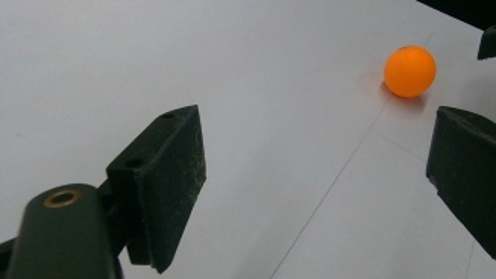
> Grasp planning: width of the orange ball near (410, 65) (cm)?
Approximately 3.8 cm.
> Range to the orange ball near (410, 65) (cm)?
About 25.1 cm.
